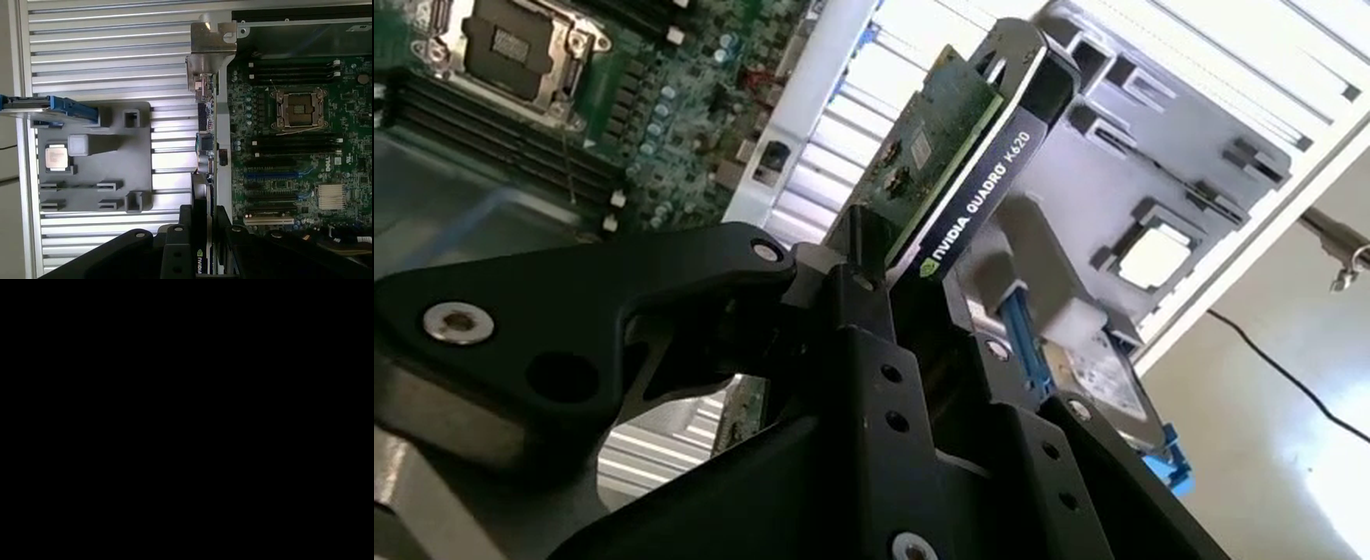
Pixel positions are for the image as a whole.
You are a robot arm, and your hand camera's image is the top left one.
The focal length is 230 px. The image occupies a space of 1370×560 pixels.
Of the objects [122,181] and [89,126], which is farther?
[122,181]

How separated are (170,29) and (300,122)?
0.292m

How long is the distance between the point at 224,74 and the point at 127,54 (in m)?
0.238

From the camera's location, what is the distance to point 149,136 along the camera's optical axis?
0.433 m

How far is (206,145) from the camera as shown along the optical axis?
0.533ft

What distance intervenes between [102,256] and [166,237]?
0.093 ft

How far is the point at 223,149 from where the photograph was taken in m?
0.264

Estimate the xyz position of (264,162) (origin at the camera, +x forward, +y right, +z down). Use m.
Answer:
(0.409, 0.140, 0.037)

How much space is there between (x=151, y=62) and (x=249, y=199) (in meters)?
0.311

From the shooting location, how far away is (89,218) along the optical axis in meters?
0.446

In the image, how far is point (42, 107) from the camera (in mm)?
286

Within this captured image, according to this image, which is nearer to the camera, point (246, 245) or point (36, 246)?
point (246, 245)

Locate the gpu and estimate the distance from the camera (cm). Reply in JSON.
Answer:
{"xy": [201, 192], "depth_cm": 14.9}

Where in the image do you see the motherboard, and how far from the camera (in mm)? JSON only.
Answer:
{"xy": [290, 151], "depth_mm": 407}

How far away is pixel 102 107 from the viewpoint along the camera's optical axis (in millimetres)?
404

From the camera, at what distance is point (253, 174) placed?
406 millimetres

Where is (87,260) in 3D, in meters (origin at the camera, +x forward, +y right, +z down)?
(0.086, -0.038, 0.045)

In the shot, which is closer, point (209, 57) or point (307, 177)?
point (209, 57)

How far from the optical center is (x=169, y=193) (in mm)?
439
